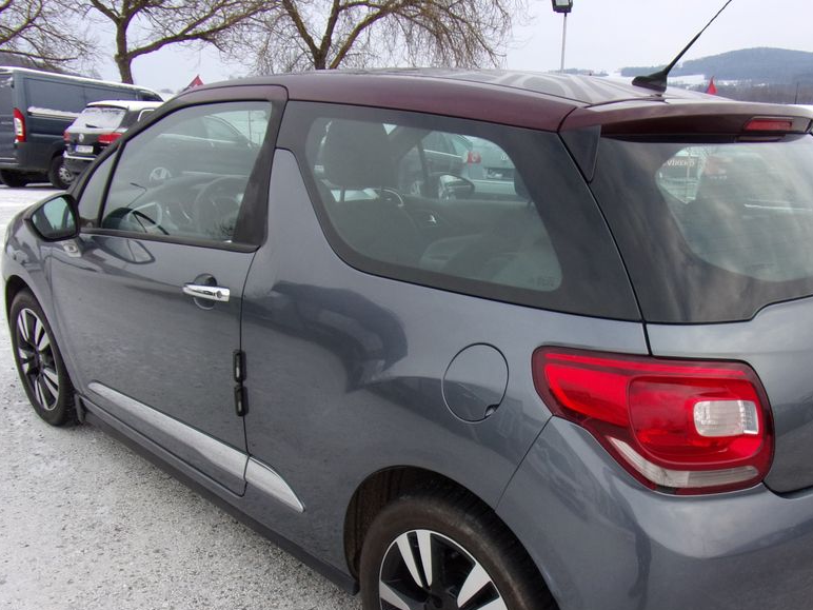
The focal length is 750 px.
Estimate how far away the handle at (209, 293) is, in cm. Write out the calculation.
Endpoints: (182, 289), (230, 295)
Actual size ≈ 12.5 cm
Size in pixels = √((230 - 182)² + (295 - 289)²) = 48 px
Distance = focal length × actual size / size in pixels = 750 × 12.5 / 48 = 195.3 cm
